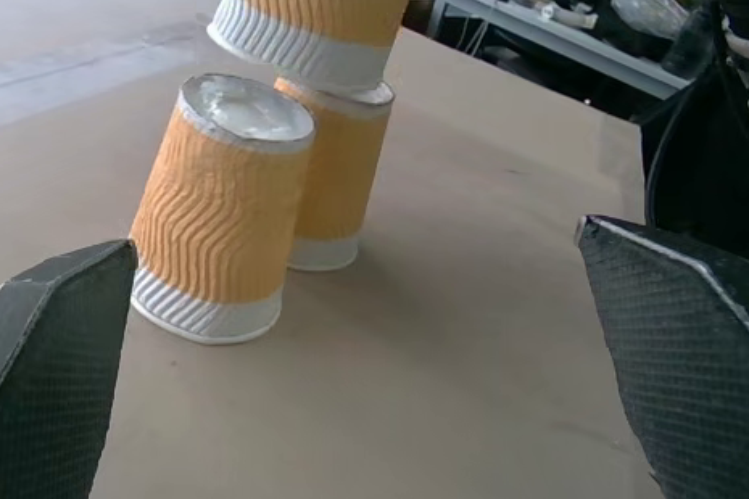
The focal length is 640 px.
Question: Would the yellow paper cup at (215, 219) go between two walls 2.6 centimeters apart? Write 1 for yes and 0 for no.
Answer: 0

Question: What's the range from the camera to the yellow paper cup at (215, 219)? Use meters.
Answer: 0.227 meters.

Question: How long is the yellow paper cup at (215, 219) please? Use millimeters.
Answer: Probably 102 millimeters.

